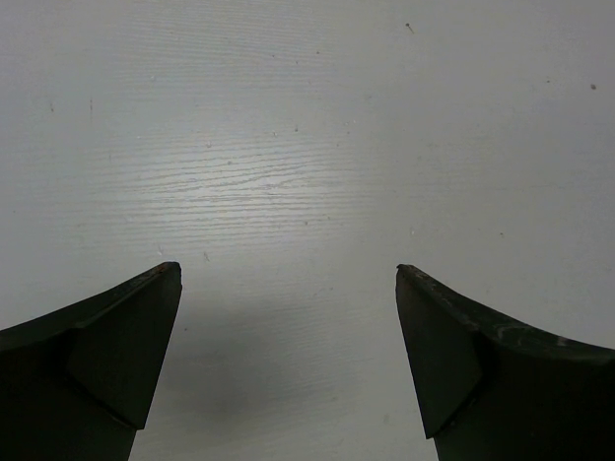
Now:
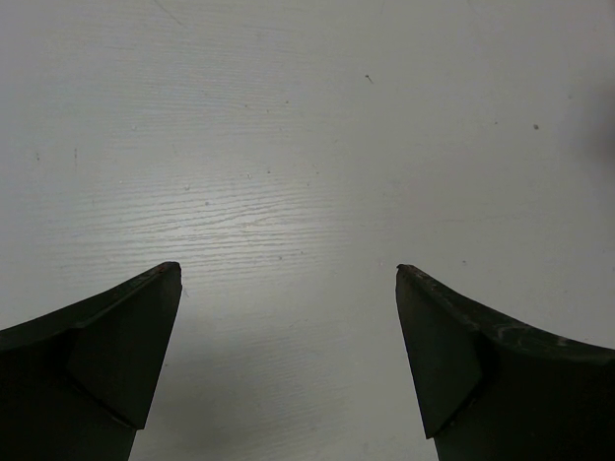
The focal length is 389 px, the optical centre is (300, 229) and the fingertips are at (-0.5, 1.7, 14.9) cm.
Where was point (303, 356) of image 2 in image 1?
[325, 326]
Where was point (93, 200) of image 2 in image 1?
[110, 156]
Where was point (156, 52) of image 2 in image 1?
out of view
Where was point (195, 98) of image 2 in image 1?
[218, 47]
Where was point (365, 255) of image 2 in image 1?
[395, 223]
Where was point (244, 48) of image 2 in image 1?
out of view
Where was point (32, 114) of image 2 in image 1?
[44, 61]
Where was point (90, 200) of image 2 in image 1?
[107, 156]
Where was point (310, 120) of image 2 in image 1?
[343, 74]
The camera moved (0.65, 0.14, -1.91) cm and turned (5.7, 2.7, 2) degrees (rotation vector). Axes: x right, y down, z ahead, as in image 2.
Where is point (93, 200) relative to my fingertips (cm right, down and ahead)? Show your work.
In image 1: (110, 156)
Lens distortion: small
Without the rotation = (110, 156) rotated by (-5.7, -2.7, -2) degrees = (88, 201)
Disparity in x = 88 - 93 = -5 px, too small to triangulate
Depth by eye ≈ 28.2 cm
Right of the camera ≈ -15.2 cm
Down from the camera ≈ -2.1 cm
Offset = (right, down, depth) - fingertips = (-15.2, -2.1, 28.2) - (-0.5, 1.7, 14.9) = (-14.7, -3.8, 13.3) cm
Between the fingers? no
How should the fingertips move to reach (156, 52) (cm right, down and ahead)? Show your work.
In image 1: out of view, so can't triangulate
Depth by eye ≈ 31.3 cm
Right of the camera ≈ -11.7 cm
Down from the camera ≈ -14.4 cm
Offset = (right, down, depth) - fingertips = (-11.7, -14.4, 31.3) - (-0.5, 1.7, 14.9) = (-11.2, -16.1, 16.4) cm
Between the fingers? no
